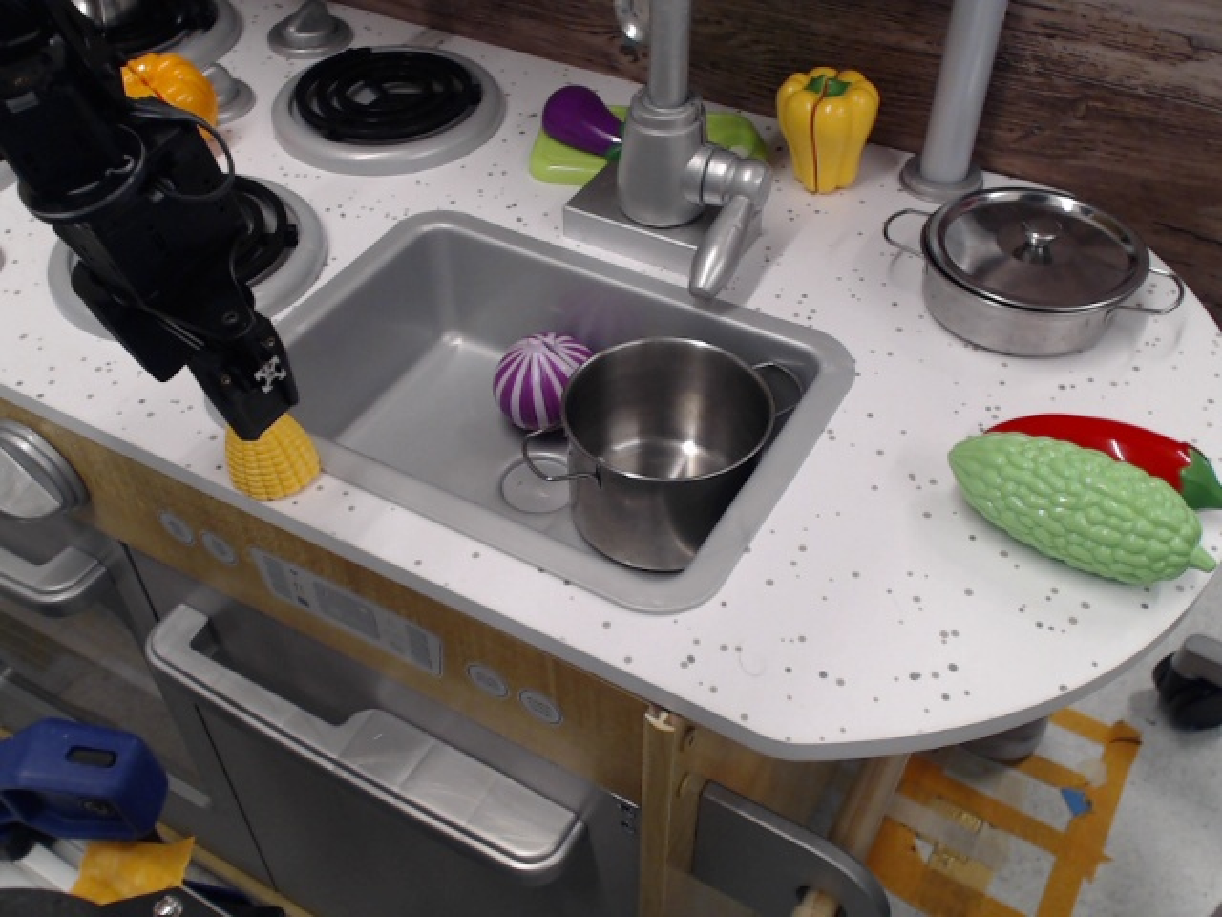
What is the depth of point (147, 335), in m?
0.44
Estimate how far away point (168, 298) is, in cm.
38.2
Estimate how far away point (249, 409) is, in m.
0.41
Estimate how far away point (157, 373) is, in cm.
44.8
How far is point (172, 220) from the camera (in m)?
0.37
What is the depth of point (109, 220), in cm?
35.5
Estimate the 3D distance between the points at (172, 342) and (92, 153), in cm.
11.7
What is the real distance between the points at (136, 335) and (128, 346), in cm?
0.6
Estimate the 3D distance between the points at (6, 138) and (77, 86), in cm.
2.5
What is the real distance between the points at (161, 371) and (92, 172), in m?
0.12
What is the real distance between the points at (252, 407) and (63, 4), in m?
0.15
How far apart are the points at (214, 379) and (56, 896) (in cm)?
18.0
